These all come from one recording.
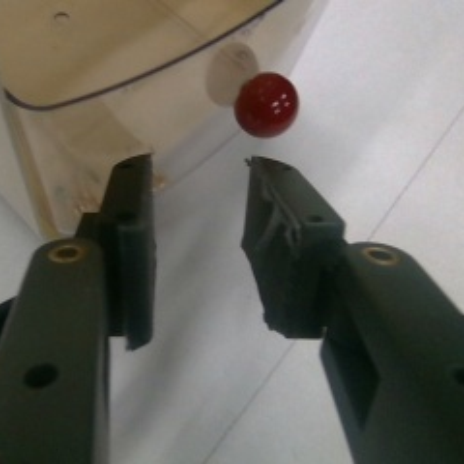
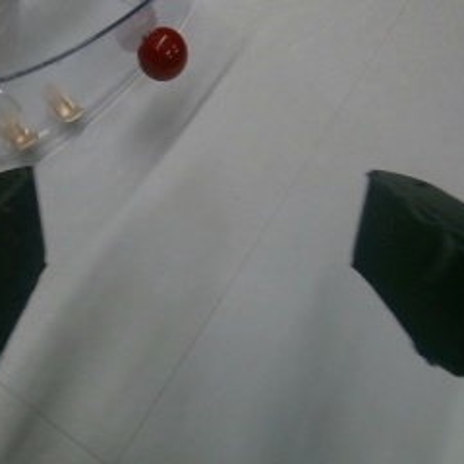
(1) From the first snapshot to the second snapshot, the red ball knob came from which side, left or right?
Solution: right
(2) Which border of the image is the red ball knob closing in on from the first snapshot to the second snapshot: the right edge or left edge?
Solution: left edge
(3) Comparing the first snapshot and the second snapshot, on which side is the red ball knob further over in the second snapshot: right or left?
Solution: left
